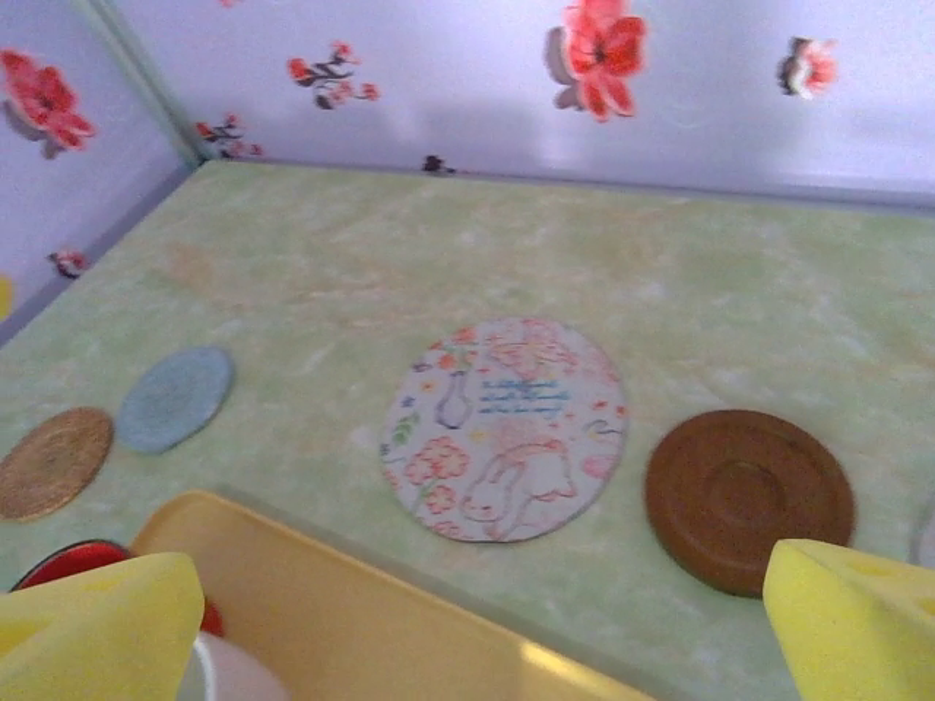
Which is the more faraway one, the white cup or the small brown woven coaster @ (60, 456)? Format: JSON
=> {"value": "small brown woven coaster"}
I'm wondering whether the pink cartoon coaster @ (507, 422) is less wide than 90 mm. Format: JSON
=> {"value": false}
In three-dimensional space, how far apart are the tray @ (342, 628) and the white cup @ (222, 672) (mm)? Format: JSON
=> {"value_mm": 102}
